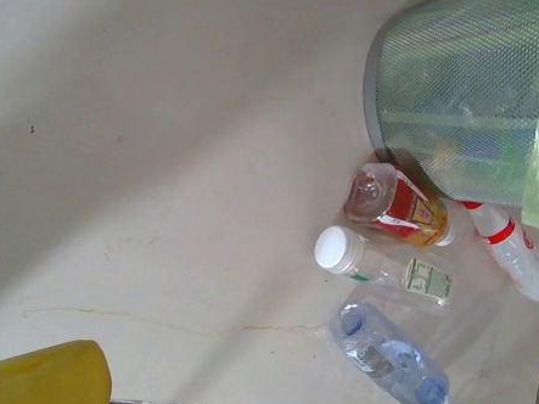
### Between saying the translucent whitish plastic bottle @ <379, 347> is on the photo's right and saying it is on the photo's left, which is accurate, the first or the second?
The first.

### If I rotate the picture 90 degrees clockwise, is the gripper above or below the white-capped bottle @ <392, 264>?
Above.

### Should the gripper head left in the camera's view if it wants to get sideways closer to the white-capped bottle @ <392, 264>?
No.

